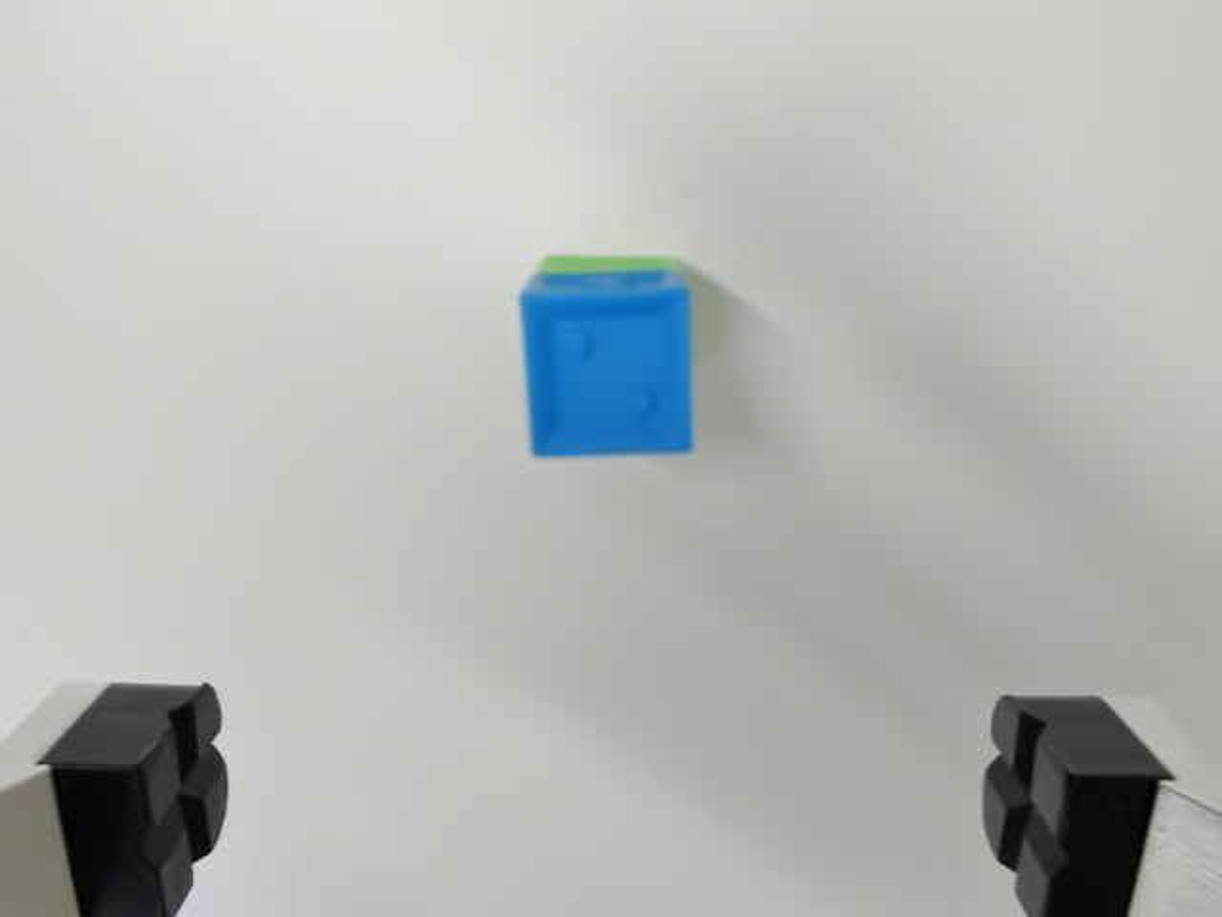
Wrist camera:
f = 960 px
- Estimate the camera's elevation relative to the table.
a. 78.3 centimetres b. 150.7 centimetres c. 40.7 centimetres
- c
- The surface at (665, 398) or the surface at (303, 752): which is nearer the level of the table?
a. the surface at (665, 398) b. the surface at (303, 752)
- b
